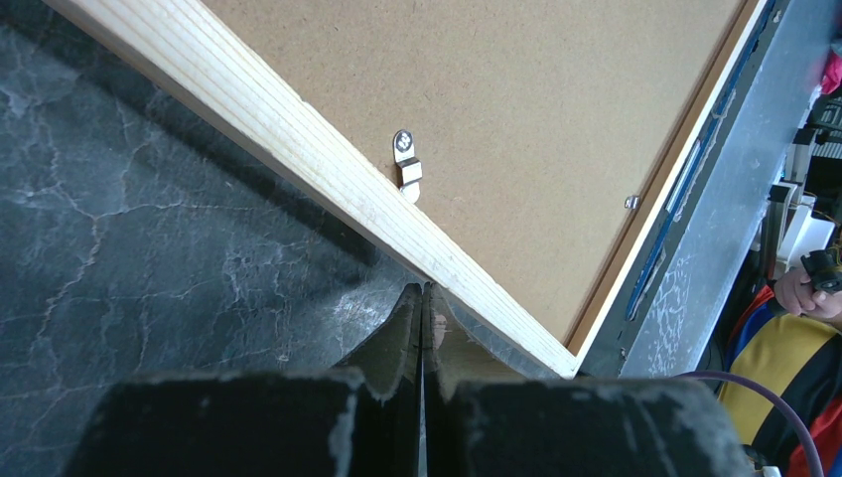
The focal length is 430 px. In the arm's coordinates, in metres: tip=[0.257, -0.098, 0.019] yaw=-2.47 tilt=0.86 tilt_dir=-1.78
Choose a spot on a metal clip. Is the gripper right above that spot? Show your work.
Metal clip: at (407, 161)
Where the gripper would land: (395, 279)
Offset right in the image ≈ -0.001 m
Offset up in the image ≈ 0.045 m
Image right, in the arm's axes = (cos(yaw), sin(yaw)) = (cos(-2.47), sin(-2.47)) = (-0.783, -0.622)
Image up, in the arm's axes = (-sin(yaw), cos(yaw)) = (0.622, -0.783)
Move = offset right × image right + offset up × image up = -0.001 × (-0.783, -0.622) + 0.045 × (0.622, -0.783) = (0.029, -0.035) m
Goal = tip + move = (0.257, -0.098) + (0.029, -0.035) = (0.286, -0.133) m
Distance to move = √(0.029² + (-0.035)²) = 0.045 m
Lined up (within 0.02 m)? 0.045 ≥ 0.02, so no
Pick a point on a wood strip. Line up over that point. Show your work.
Wood strip: at (168, 35)
Where the gripper would land: (395, 279)
Offset right in the image ≈ -0.066 m
Offset up in the image ≈ 0.079 m
Image right, in the arm's axes = (cos(yaw), sin(yaw)) = (cos(-2.47), sin(-2.47)) = (-0.783, -0.622)
Image up, in the arm's axes = (-sin(yaw), cos(yaw)) = (0.622, -0.783)
Move = offset right × image right + offset up × image up = -0.066 × (-0.783, -0.622) + 0.079 × (0.622, -0.783) = (0.101, -0.021) m
Goal = tip + move = (0.257, -0.098) + (0.101, -0.021) = (0.358, -0.119) m
Distance to move = √(0.101² + (-0.021)²) = 0.103 m
Lined up already (within 0.02 m)? 0.103 ≥ 0.02, so no
